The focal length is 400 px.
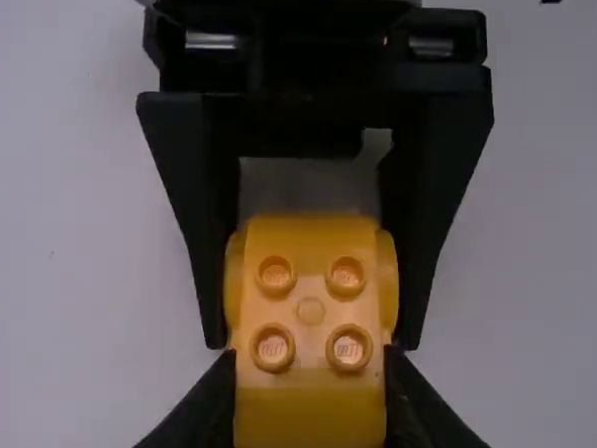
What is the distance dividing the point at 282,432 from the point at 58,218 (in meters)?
0.142

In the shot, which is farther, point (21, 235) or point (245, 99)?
point (21, 235)

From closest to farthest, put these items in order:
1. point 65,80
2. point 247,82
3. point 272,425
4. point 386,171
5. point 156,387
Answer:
point 272,425 < point 247,82 < point 156,387 < point 386,171 < point 65,80

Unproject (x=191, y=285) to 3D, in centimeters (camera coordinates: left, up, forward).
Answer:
(4.2, -2.4, 15.5)

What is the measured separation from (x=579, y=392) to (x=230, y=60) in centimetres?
15.6

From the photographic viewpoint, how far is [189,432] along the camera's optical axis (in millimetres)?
59

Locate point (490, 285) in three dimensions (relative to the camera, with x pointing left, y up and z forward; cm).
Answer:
(-7.4, -2.4, 15.0)

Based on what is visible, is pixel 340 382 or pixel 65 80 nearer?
pixel 340 382

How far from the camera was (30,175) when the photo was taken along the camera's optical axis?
184mm

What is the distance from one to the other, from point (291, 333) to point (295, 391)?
0.040 ft

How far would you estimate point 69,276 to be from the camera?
15.9 centimetres

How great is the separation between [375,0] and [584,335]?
0.141m

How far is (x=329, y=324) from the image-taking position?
0.092 meters

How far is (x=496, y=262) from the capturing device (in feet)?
0.506

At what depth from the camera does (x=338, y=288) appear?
0.093 m

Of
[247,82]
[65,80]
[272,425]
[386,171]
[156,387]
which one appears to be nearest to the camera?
[272,425]

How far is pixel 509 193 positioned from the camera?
0.556 feet

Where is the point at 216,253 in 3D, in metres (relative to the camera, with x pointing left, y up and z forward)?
(0.024, -0.009, 0.116)

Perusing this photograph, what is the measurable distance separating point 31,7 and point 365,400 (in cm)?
29.9

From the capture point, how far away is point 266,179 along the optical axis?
17.7cm

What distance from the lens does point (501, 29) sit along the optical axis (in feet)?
0.733

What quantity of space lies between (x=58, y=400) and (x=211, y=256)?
8.0cm
